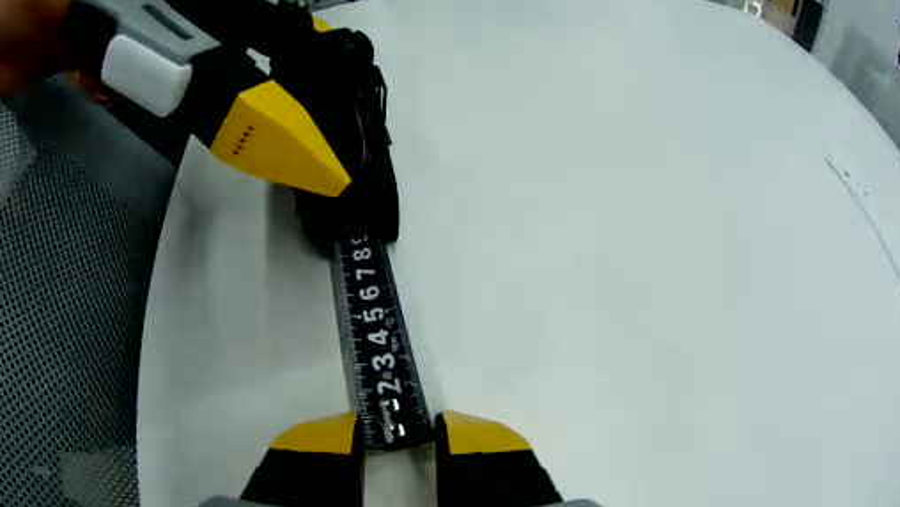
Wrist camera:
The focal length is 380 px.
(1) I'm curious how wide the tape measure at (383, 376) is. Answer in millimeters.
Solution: Around 24 millimetres
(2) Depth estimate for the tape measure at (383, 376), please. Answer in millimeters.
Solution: Around 124 millimetres
